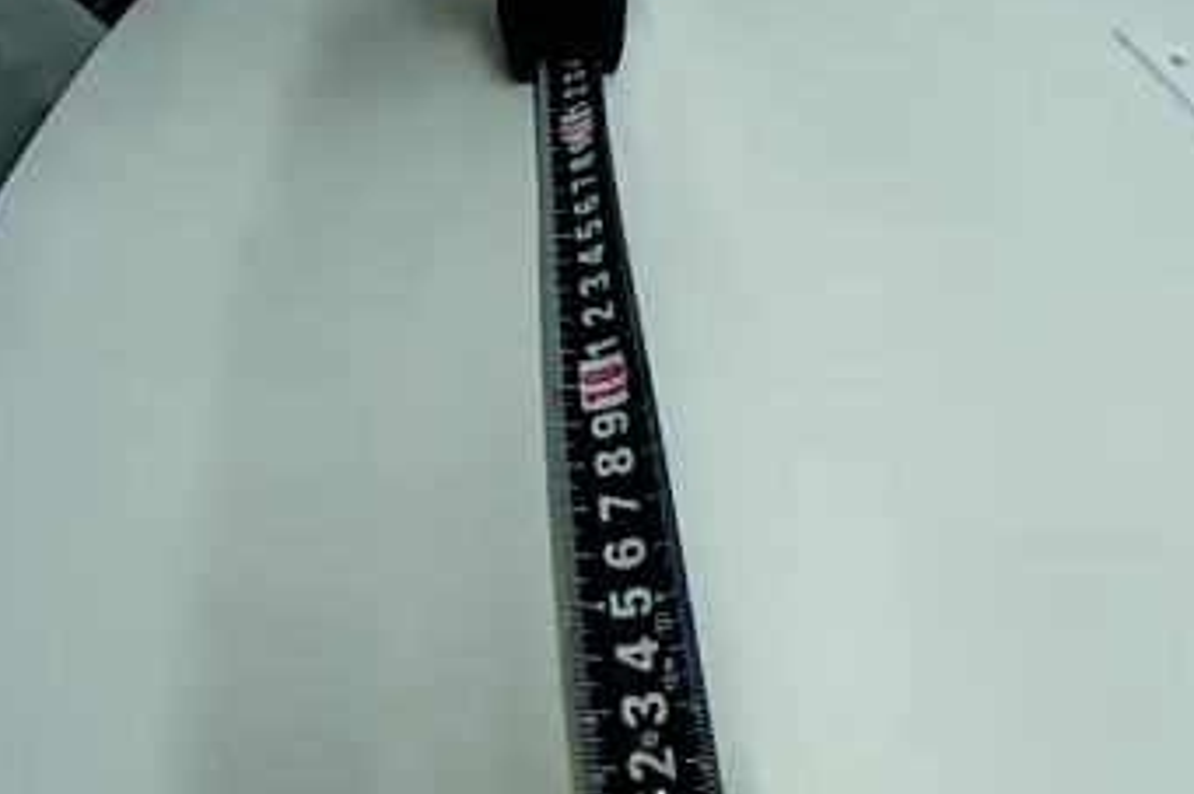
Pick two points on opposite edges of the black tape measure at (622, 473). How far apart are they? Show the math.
Real size: about 2.3 cm
Opposite edges: (553, 486), (663, 467)
Size in pixels = sqrt((663 - 553)^2 + (486 - 467)^2) = 112 px
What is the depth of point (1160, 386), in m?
0.17
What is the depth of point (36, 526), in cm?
15.6
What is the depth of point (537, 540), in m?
0.15
